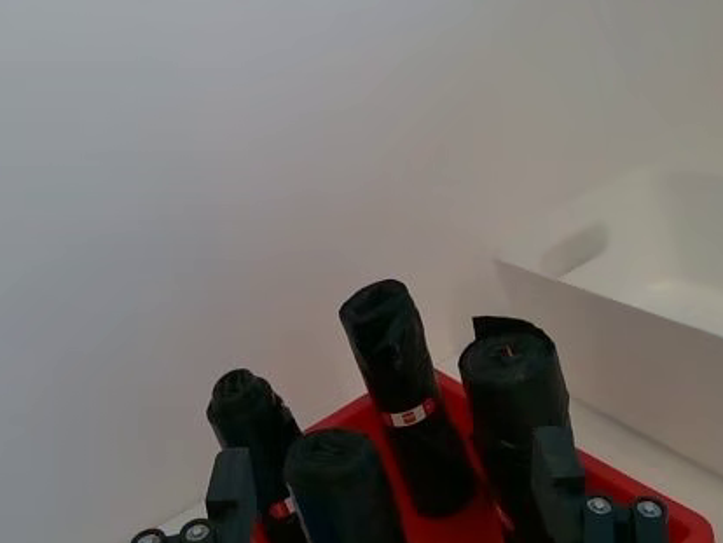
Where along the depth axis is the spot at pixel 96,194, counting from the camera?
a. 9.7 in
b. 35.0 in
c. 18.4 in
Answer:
c
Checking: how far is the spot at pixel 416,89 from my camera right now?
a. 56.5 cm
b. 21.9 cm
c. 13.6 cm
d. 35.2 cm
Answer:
a
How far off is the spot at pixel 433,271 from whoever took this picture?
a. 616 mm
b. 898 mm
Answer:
a
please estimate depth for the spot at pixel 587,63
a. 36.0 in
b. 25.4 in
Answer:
b
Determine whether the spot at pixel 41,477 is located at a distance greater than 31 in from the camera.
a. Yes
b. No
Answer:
b
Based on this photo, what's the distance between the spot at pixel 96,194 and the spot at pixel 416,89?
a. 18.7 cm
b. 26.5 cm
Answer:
b
